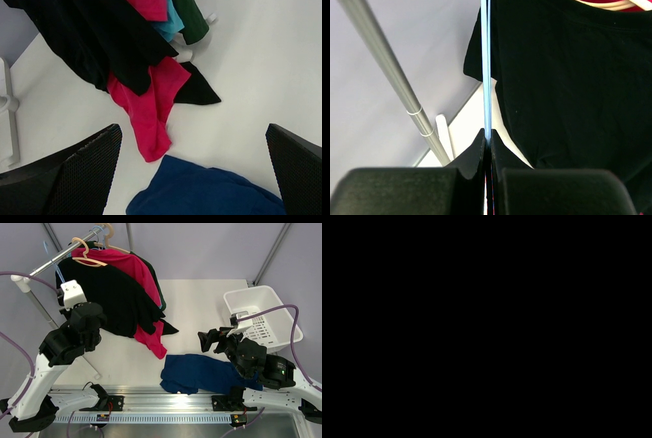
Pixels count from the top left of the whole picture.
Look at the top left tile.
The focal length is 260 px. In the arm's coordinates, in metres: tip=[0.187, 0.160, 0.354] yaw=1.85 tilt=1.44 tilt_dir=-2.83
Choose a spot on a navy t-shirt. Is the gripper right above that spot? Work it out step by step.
Navy t-shirt: at (206, 206)
Spot straight below the gripper: (234, 211)
Gap right in the picture ≈ -0.043 m
Gap up in the picture ≈ 0.008 m
Picture right, in the arm's axes = (cos(yaw), sin(yaw)) = (cos(1.85), sin(1.85)) = (-0.276, 0.961)
Picture up, in the arm's axes = (-sin(yaw), cos(yaw)) = (-0.961, -0.276)
Move = gap right * picture right + gap up * picture up = -0.043 * (-0.276, 0.961) + 0.008 * (-0.961, -0.276) = (0.004, -0.044) m
New position = tip + move = (0.187, 0.160) + (0.004, -0.044) = (0.191, 0.116) m
Length of the move = sqrt(0.004^2 + (-0.044)^2) = 0.044 m
Lined up (within 0.02 m)? 0.044 >= 0.02, so no
